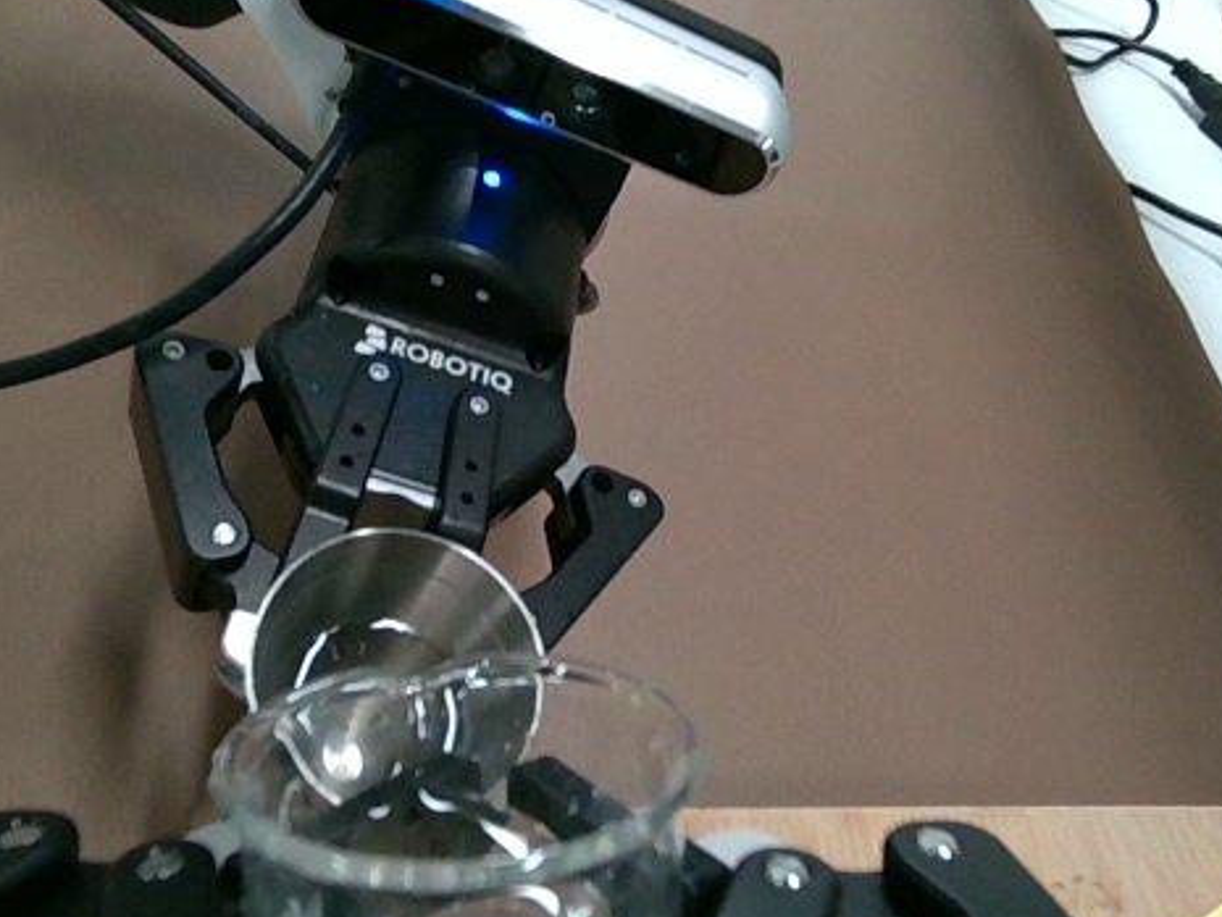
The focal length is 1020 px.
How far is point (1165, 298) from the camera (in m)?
0.535
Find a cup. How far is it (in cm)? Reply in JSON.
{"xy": [458, 834], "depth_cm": 12.5}
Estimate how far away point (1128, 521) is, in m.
0.429
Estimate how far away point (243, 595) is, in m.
0.205
